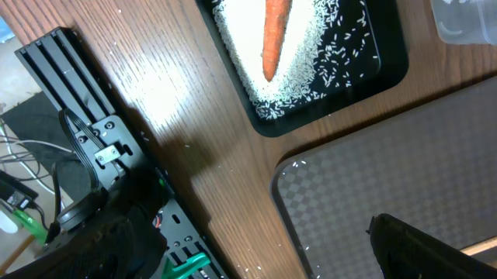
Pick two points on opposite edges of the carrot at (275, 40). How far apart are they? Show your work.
True size ≈ 2.2 cm
Opposite edges: (263, 39), (283, 41)
Size in the image = √((283 - 263)² + (41 - 39)²) = 20 px
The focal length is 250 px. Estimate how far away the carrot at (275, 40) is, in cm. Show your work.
Depth = focal length · true size / size in the image = 250 · 2.2 / 20 = 27.5 cm
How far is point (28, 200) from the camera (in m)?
1.09
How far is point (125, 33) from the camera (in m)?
0.29
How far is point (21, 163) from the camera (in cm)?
100.6
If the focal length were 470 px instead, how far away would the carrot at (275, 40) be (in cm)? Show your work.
Depth = focal length · true size / size in the image = 470 · 2.2 / 20 = 51.7 cm
